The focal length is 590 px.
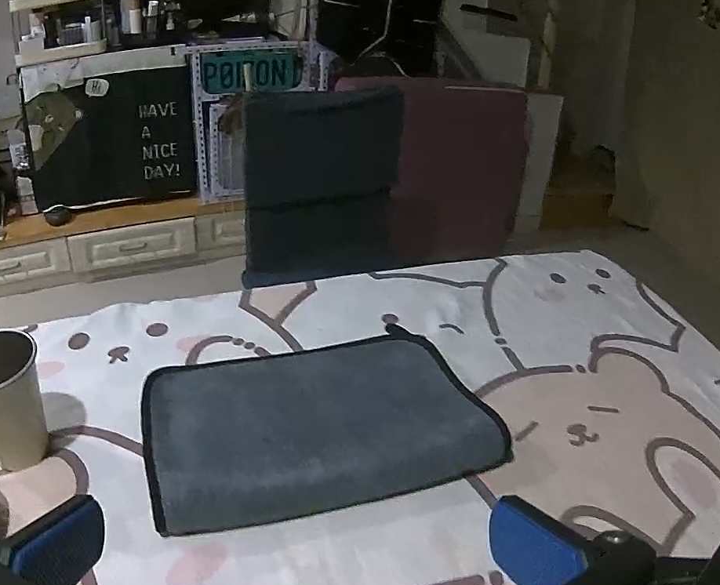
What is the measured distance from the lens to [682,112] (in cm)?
252.6

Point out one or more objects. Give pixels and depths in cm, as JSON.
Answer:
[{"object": "cartoon-print tablecloth", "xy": [651, 419], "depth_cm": 55.2}]

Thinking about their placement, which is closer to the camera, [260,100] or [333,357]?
[333,357]

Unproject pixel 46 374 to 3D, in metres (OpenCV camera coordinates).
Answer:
(-0.319, 0.078, 0.534)

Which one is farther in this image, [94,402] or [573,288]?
[573,288]

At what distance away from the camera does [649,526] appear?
0.435 m

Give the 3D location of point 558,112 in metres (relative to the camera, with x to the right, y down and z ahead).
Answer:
(0.897, -0.822, 2.456)

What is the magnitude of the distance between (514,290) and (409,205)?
1444mm

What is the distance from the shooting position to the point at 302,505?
1.380 ft

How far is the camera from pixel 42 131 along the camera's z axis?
5.983 ft

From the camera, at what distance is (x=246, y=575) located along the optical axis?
37.2 centimetres

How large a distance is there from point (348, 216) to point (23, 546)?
1.328 meters

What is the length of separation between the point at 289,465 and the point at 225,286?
1699mm

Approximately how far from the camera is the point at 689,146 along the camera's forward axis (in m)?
2.538

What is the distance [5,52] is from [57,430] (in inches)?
84.96

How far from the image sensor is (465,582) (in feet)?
1.260

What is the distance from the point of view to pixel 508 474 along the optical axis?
0.479 metres
